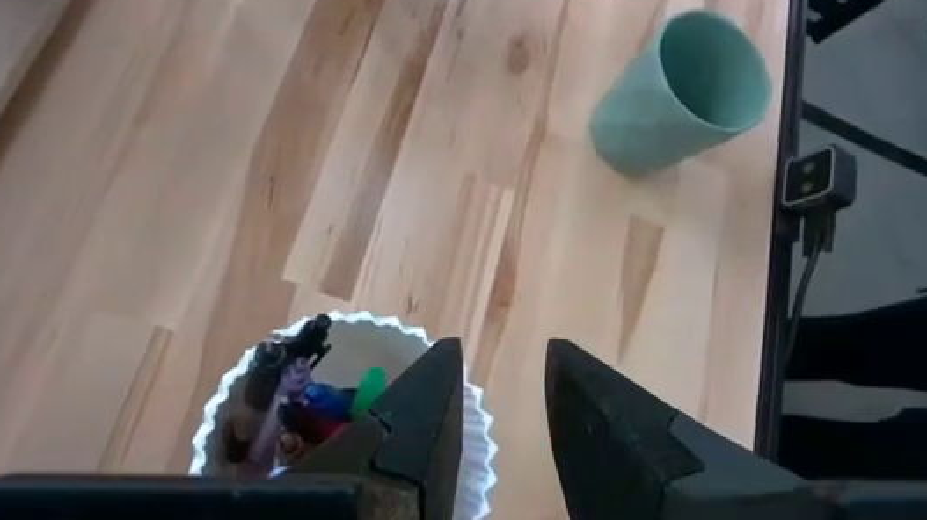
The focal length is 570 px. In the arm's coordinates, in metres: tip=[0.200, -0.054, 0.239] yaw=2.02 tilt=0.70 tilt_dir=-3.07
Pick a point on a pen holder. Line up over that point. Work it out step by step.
Pen holder: pixel (653, 108)
Spot straight below the gripper: (352, 414)
Gap right in the image ~ 0.173 m
Gap up in the image ~ 0.191 m
Image right, in the arm's axes = (cos(yaw), sin(yaw)) = (cos(2.02), sin(2.02)) = (-0.434, 0.901)
Image up, in the arm's axes = (-sin(yaw), cos(yaw)) = (-0.901, -0.434)
Move = gap right * image right + gap up * image up = 0.173 * (-0.434, 0.901) + 0.191 * (-0.901, -0.434) = (-0.247, 0.073) m
Target = tip + move = (0.200, -0.054) + (-0.247, 0.073) = (-0.047, 0.019) m
Length of the move = sqrt((-0.247)**2 + 0.073**2) = 0.258 m
Lined up before the move (within 0.02 m)? 0.258 >= 0.02, so no
